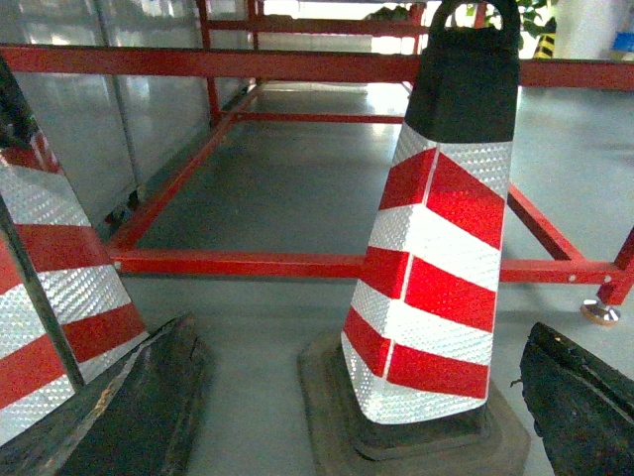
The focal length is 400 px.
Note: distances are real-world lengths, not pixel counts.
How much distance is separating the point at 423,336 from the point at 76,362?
0.426 metres

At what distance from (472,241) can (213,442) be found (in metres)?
0.520

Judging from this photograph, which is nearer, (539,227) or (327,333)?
(327,333)

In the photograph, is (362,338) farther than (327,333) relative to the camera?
No

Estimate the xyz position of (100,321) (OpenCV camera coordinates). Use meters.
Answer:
(-0.308, 0.102, 0.545)

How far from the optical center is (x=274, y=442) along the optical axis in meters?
0.665

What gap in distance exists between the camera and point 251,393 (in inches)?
29.32

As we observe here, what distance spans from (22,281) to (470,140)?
48.6 cm

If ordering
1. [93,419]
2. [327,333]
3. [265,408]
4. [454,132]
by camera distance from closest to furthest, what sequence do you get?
1. [93,419]
2. [454,132]
3. [265,408]
4. [327,333]

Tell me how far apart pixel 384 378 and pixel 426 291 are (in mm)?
146

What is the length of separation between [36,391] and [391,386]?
1.424 feet

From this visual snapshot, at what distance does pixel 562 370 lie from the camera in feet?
0.280

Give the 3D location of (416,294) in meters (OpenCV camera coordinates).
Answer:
(0.115, 0.059, 0.510)

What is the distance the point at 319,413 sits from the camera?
2.256 feet

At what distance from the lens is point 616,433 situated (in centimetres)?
7.1

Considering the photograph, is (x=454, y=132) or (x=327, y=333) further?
(x=327, y=333)

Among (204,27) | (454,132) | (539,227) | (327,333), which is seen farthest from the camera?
(204,27)

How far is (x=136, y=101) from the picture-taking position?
1.243 meters

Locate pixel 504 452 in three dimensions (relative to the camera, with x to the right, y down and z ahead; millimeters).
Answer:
(282, 326, 631)

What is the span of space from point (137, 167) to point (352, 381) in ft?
3.317

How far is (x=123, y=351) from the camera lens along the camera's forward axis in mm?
569

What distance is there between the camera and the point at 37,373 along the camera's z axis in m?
0.434

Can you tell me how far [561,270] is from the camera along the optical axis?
2.865ft
